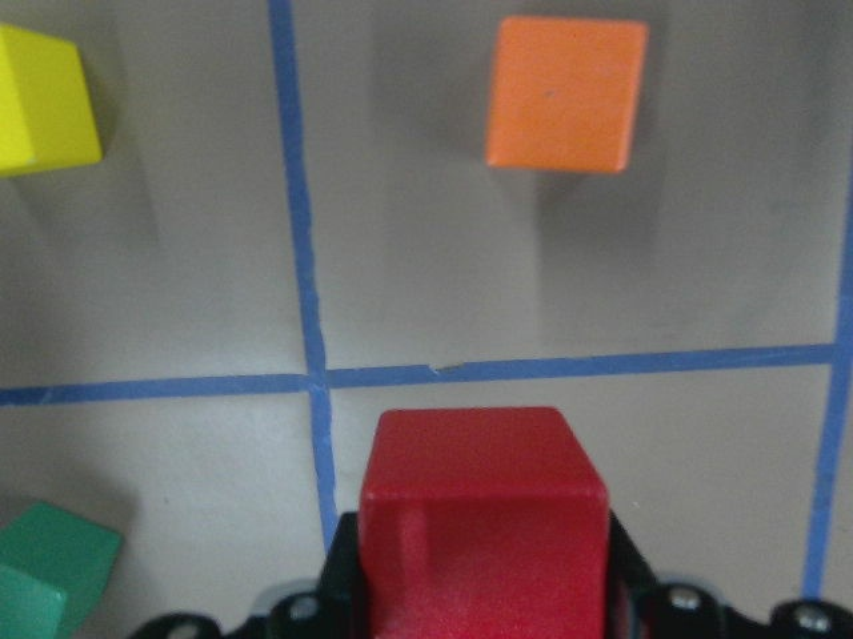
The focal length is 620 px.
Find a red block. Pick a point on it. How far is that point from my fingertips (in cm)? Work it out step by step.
Where the fingertips would meet: pixel (476, 546), depth ~ 16.0 cm
Red block: pixel (484, 525), depth ~ 12.1 cm
Ahead = object depth - fingertip depth = 12.1 - 16.0 = -3.9 cm
Right of the fingertips ~ -0.1 cm
Down from the fingertips ~ -1.9 cm
Straight-line distance = sqrt(ahead**2 + right**2 + down**2) = sqrt((-3.9)**2 + (-0.1)**2 + (-1.9)**2) = 4.3 cm
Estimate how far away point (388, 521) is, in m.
0.121
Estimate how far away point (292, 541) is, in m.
0.322
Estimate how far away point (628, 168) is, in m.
0.266
